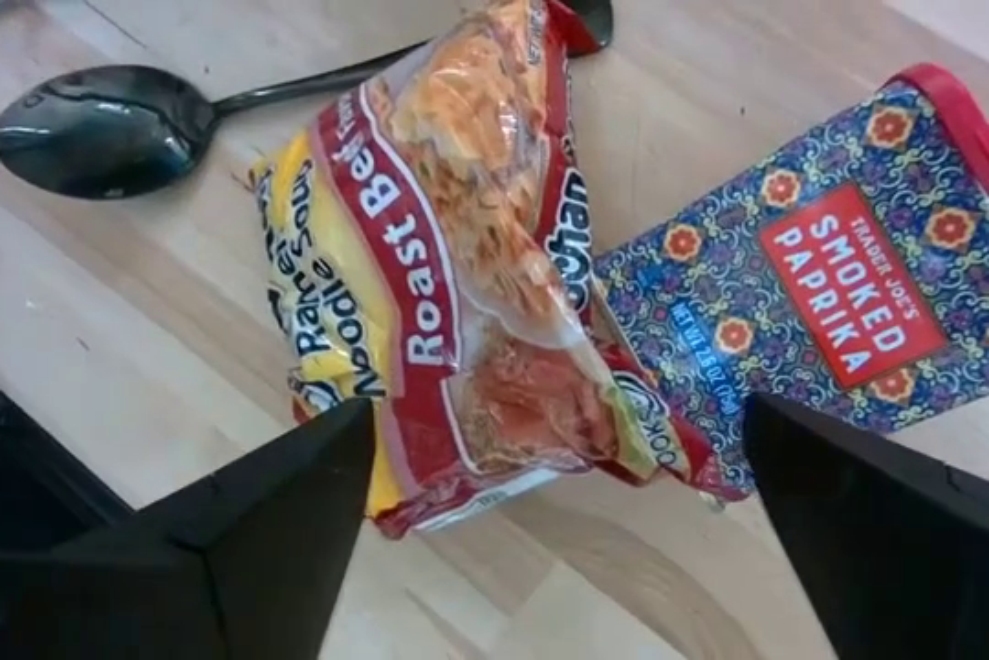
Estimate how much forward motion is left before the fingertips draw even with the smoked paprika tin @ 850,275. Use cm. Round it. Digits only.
2
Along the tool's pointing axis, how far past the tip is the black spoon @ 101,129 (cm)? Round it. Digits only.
11
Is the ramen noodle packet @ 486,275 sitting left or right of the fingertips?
left
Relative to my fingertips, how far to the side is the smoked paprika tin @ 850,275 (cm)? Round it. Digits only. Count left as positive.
-6
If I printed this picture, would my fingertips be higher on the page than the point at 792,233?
no
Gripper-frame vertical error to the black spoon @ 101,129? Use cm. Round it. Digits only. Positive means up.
5
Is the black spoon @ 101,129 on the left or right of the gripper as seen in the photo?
left
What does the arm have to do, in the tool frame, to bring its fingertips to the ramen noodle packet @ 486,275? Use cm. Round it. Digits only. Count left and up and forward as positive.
(2, 2, 3)
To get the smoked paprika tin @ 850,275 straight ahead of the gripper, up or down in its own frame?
up
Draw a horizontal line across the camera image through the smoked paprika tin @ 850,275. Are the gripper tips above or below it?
below
